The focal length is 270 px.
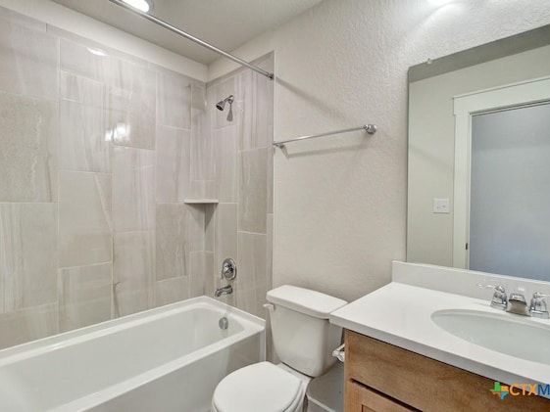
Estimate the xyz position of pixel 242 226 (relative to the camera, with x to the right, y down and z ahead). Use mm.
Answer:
(-253, 158, 2094)

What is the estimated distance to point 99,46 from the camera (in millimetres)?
1787

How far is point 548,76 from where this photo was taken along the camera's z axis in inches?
40.0

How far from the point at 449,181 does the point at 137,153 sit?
6.39ft

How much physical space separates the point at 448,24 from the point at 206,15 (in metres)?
1.38

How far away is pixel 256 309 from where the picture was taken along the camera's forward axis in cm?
201

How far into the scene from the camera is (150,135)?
2.06m

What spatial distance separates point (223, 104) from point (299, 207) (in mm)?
1121

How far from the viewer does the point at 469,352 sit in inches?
28.0

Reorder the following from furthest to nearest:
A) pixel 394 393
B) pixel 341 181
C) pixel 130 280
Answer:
pixel 130 280 > pixel 341 181 > pixel 394 393

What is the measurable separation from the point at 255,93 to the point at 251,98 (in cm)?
5

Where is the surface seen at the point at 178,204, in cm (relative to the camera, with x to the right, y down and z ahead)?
(-81, -2, 226)

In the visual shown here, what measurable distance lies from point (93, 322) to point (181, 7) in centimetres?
211

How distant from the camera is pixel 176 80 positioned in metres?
2.22

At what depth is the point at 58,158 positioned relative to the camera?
1.63m

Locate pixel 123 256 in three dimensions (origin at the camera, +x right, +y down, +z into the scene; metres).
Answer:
(-1.09, 0.36, 1.92)

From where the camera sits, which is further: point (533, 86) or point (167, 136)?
point (167, 136)

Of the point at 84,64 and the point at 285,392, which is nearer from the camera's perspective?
the point at 285,392

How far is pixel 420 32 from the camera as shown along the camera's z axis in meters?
1.28

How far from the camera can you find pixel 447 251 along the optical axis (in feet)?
4.03

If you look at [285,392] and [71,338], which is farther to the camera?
[71,338]

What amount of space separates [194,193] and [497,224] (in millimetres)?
2027

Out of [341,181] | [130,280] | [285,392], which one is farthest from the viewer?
[130,280]
